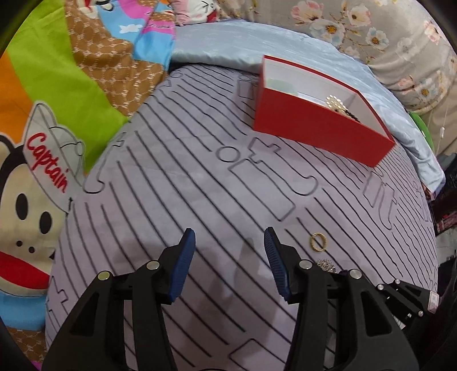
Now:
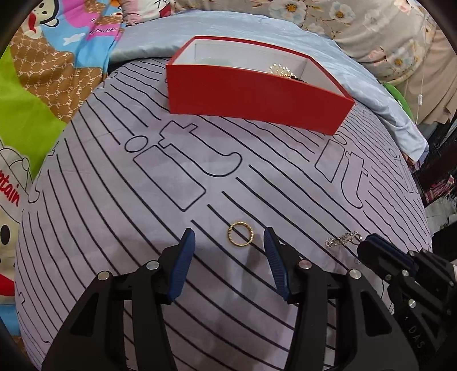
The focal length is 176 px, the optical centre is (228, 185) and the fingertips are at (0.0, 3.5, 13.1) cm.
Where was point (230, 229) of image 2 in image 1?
[312, 238]
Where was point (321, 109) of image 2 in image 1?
[370, 147]
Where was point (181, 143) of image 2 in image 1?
[271, 161]
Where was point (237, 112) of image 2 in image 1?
[309, 140]
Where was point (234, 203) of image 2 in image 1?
[314, 218]
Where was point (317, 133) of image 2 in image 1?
[363, 165]
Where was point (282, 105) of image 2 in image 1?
[344, 140]
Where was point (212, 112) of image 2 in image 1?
[289, 136]
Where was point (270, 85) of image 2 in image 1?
[336, 122]
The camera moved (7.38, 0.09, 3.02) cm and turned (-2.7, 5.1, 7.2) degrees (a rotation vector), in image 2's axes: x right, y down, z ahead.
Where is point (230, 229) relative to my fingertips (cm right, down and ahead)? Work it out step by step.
Same point in image 1: (312, 238)
Lens distortion: too large to triangulate
Depth by eye ≈ 13.6 cm
Right of the camera = (x - centre x) * depth / focal length = (230 - 228) * 13.6 / 176 = 0.2 cm
Down from the camera = (y - centre y) * depth / focal length = (229 - 185) * 13.6 / 176 = 3.4 cm
From the fingertips = (right, down, depth) - fingertips = (0.2, 3.4, 13.6) - (0.0, 3.5, 13.1) = (0.2, -0.1, 0.5) cm
Would the fingertips close on that exact spot? maybe
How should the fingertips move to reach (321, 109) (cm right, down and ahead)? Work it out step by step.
Same point in image 1: (370, 147)
Lens distortion: too large to triangulate
Depth by eye ≈ 18.1 cm
Right of the camera ≈ 11.4 cm
Down from the camera ≈ -9.4 cm
From the fingertips = (right, down, depth) - fingertips = (11.4, -9.4, 18.1) - (0.0, 3.5, 13.1) = (11.4, -12.9, 5.0) cm
Would the fingertips close on that exact spot? no
